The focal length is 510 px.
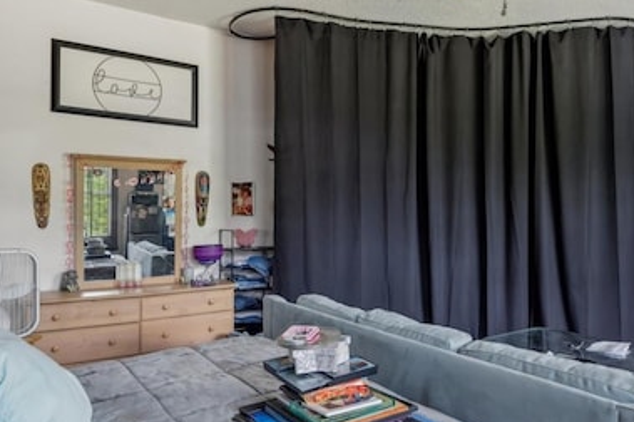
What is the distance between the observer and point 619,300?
3711mm

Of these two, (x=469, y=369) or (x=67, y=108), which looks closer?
(x=469, y=369)

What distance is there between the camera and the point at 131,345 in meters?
3.20

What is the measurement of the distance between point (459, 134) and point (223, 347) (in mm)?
2566

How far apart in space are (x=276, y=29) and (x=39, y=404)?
2.90 meters

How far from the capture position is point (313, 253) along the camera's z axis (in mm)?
3568

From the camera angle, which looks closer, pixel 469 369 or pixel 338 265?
pixel 469 369

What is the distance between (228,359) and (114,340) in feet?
4.65

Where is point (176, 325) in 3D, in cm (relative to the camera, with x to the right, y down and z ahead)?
(-91, 75, 335)

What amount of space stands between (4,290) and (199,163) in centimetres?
150

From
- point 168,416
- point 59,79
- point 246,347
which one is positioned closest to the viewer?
point 168,416

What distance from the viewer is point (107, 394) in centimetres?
169

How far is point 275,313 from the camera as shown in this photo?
104 inches

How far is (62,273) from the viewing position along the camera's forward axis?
11.0 feet

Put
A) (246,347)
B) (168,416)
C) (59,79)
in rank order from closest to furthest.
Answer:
1. (168,416)
2. (246,347)
3. (59,79)

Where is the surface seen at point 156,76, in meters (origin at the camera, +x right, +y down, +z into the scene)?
(-1.15, -0.97, 3.70)

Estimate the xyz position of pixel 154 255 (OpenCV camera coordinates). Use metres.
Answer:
(-1.14, 0.31, 3.62)

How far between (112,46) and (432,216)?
258cm

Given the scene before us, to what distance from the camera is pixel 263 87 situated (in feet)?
13.4

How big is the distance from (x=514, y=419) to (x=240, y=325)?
2529mm

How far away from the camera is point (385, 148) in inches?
149

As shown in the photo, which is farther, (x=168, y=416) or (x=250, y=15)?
(x=250, y=15)

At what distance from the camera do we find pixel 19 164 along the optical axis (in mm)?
3259
